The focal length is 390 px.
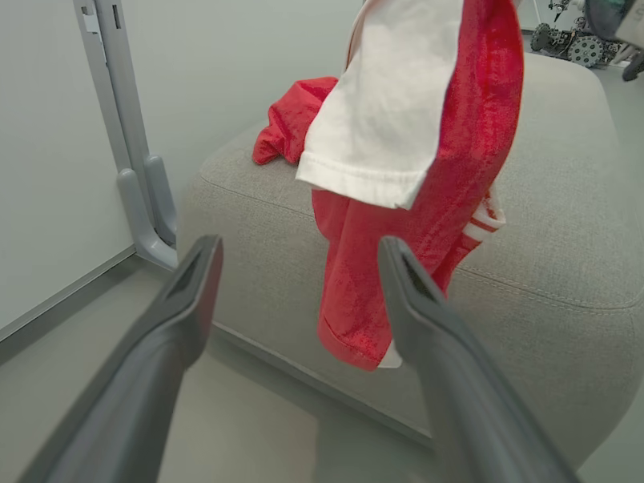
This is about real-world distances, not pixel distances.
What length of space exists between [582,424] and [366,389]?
21.4 centimetres

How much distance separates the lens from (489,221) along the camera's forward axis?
225 mm

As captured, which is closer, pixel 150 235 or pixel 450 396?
pixel 450 396

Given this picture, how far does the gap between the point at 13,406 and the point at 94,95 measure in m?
0.499

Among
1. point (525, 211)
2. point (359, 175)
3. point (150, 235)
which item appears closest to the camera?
point (359, 175)

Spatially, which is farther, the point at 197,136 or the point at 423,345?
the point at 197,136

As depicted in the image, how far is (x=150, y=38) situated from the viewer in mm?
647

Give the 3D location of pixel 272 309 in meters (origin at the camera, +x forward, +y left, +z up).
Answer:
(0.482, 0.060, -0.084)

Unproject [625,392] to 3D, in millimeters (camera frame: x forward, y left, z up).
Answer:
(368, -274, -136)

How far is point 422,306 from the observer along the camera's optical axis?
0.085 meters

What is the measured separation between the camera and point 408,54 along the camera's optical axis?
0.578 feet

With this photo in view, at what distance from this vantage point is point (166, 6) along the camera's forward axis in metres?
0.651

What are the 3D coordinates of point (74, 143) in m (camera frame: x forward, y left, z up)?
(0.583, 0.395, 0.156)

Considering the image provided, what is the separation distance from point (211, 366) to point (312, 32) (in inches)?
37.02

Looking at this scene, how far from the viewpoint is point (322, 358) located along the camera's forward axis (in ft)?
1.595

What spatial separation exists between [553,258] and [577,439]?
178mm

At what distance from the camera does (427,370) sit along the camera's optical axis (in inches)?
3.16

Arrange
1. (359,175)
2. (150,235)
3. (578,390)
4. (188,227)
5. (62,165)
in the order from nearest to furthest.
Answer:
(359,175) → (578,390) → (188,227) → (62,165) → (150,235)

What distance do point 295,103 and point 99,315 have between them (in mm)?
544

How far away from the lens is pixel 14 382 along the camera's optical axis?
0.575m

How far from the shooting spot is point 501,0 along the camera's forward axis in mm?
176

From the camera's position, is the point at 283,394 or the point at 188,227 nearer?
the point at 188,227

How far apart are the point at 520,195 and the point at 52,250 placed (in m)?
0.682
